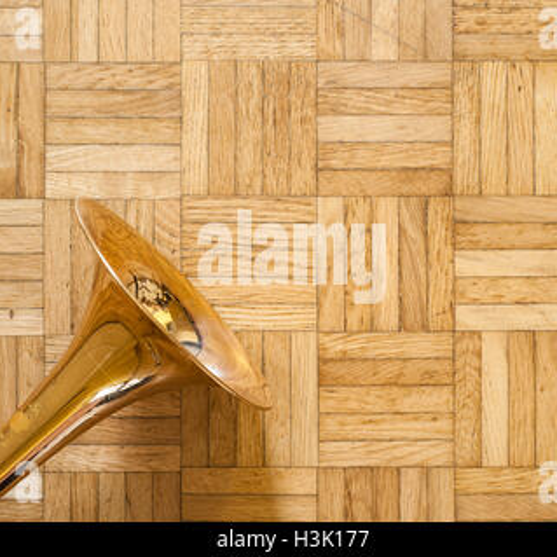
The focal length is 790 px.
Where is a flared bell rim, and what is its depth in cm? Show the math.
Position in the image: (199, 309)
Edge pixels: (77, 199), (269, 407)
Span in pixels = √((269 − 77)² + (407 − 199)²) = 283 px
Actual span ≈ 22.6 cm
Depth = focal length × actual span / span in pixels = 790 × 22.6 / 283 = 63.1 cm
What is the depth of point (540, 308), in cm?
71.5
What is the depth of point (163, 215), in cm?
71.1
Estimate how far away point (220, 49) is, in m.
0.711
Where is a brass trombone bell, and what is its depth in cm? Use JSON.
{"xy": [109, 364], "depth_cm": 58.5}
